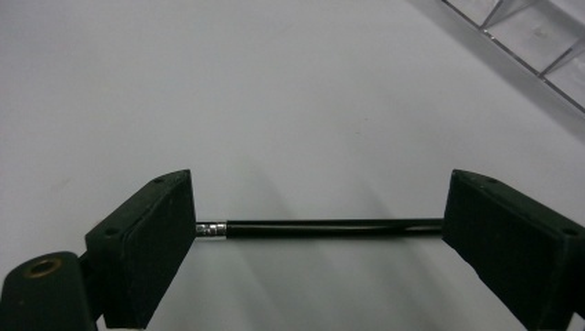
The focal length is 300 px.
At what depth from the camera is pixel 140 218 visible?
0.215 feet

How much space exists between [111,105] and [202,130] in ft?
0.160

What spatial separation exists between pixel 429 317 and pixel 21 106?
204mm

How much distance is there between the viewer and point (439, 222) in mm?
123

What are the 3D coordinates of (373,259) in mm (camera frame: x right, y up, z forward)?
(32, -38, 118)

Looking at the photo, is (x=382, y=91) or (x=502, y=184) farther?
(x=382, y=91)

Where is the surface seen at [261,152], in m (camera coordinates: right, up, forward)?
(-0.014, 0.006, 0.138)

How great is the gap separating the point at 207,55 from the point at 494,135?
0.500 feet

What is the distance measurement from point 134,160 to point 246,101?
2.31 inches

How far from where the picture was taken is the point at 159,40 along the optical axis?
0.167 metres

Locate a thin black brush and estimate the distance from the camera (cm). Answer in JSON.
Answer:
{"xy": [318, 228], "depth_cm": 12.1}

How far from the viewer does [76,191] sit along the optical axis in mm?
128

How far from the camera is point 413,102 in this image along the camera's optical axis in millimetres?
152

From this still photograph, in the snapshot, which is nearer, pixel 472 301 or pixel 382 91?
pixel 472 301

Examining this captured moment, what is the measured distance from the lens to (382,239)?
12.2cm

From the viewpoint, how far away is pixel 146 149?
0.137 m

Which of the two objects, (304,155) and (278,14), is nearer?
(304,155)

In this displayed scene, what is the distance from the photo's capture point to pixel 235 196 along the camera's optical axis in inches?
5.06
